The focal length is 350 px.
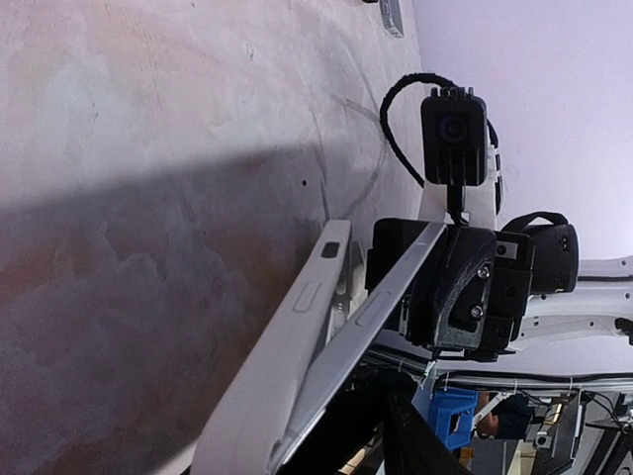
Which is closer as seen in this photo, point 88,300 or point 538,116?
point 88,300

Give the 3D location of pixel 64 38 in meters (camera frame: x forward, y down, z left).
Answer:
(0.060, -0.049, 0.062)

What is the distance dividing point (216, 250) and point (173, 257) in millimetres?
20

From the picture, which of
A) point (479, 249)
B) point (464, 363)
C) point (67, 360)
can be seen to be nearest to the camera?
point (67, 360)

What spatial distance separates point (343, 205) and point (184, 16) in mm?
153

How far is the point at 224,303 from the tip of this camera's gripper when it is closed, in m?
0.052

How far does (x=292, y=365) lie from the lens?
7.8 centimetres

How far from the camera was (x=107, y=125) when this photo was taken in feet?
0.251

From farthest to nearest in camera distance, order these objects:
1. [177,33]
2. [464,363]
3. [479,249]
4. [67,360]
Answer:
1. [464,363]
2. [479,249]
3. [177,33]
4. [67,360]

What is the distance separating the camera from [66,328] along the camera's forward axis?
67 mm

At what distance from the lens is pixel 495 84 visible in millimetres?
595

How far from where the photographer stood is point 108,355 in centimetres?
7.8

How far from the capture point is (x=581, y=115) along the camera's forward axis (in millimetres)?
530

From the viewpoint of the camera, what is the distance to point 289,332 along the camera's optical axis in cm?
8.8

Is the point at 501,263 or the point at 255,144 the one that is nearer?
the point at 255,144

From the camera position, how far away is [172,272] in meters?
0.100

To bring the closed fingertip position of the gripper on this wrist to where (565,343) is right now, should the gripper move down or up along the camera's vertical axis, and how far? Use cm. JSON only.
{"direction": "down", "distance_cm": 19.3}

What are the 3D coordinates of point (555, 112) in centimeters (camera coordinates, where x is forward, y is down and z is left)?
(55.5, -25.1, -47.4)

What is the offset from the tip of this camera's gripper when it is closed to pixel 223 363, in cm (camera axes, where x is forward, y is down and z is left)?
(2.6, -0.5, 3.6)

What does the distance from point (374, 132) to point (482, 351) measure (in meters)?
0.196

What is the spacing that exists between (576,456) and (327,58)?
2.840 feet

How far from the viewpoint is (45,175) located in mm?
62

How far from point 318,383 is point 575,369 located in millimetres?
879

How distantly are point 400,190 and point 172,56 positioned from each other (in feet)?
1.028

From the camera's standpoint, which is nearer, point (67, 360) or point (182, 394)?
point (67, 360)

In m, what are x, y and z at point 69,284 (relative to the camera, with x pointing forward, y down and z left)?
(0.069, 0.011, 0.059)

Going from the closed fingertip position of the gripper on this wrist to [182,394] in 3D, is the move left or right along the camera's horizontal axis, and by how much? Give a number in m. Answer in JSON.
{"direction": "left", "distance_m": 0.046}
